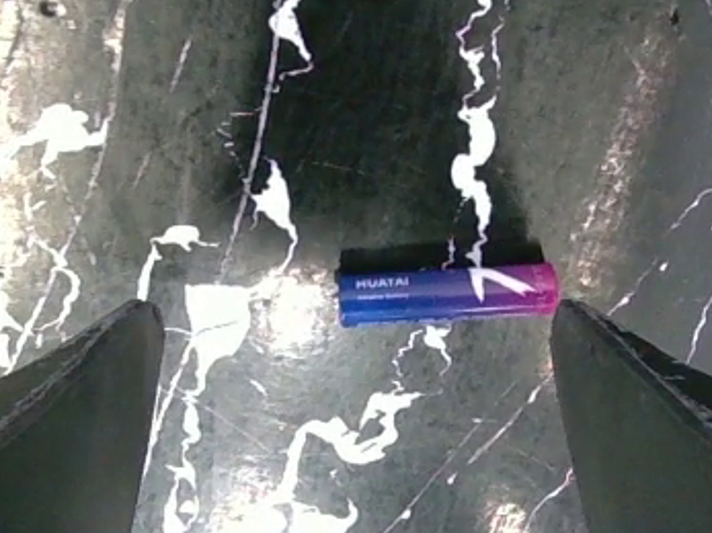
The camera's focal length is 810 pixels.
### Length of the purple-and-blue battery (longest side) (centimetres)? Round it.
4cm.

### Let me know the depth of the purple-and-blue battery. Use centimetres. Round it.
16cm.

